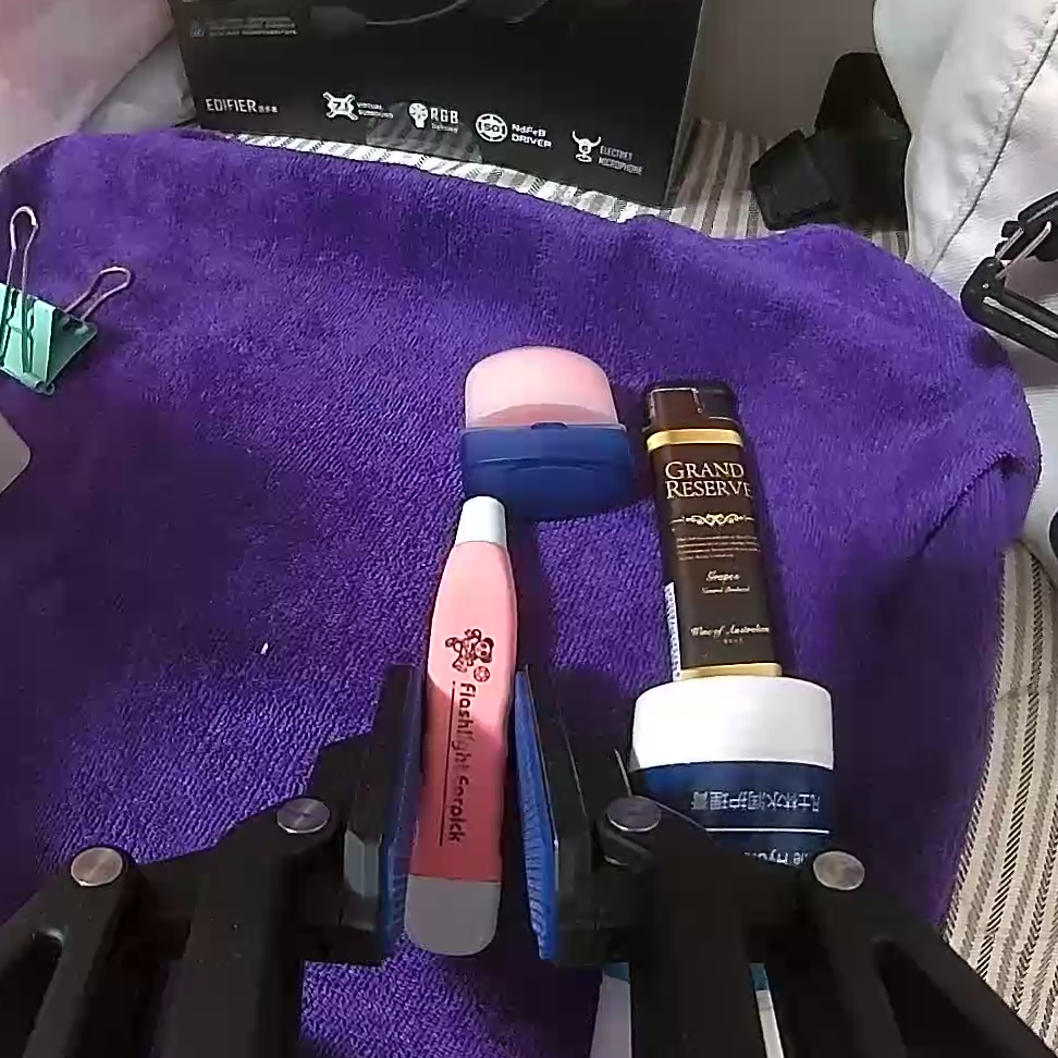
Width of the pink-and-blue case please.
35 mm.
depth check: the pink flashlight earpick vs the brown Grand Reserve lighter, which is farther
The brown Grand Reserve lighter.
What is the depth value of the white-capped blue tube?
89 mm.
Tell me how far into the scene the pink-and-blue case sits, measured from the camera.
137 mm.
